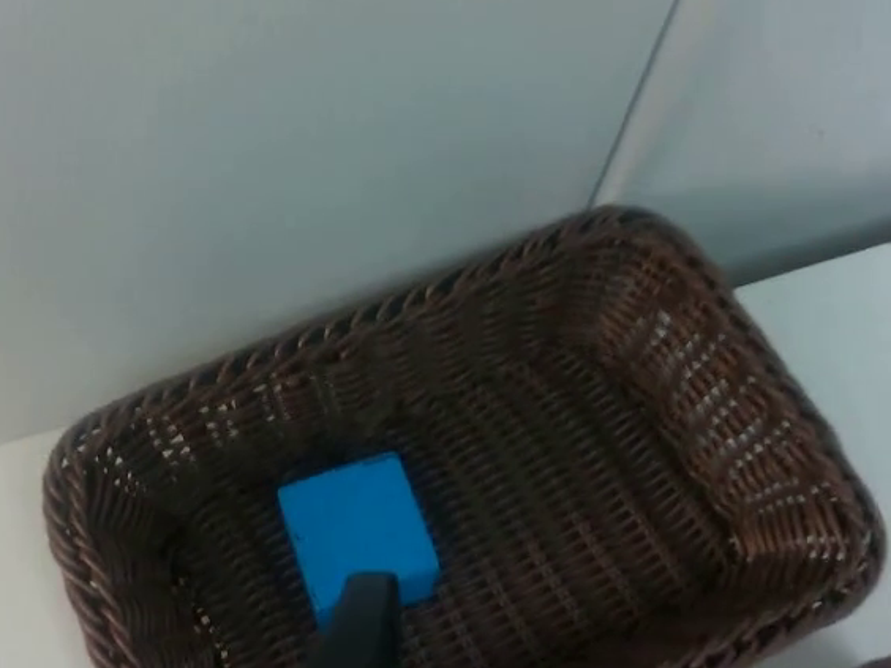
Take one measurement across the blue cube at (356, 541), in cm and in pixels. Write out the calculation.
Actual size ≈ 4.9 cm
Edge pixels: (297, 560), (422, 520)
Size in pixels = √((422 - 297)² + (560 - 520)²) = 131 px
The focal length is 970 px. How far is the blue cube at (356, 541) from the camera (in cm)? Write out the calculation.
Depth = focal length · actual size / size in pixels = 970 · 4.9 / 131 = 36.3 cm
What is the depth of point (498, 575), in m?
0.42
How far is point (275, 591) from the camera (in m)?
0.41
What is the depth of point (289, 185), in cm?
34.0
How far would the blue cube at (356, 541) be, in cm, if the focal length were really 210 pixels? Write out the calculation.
Depth = focal length · actual size / size in pixels = 210 · 4.9 / 131 = 7.9 cm
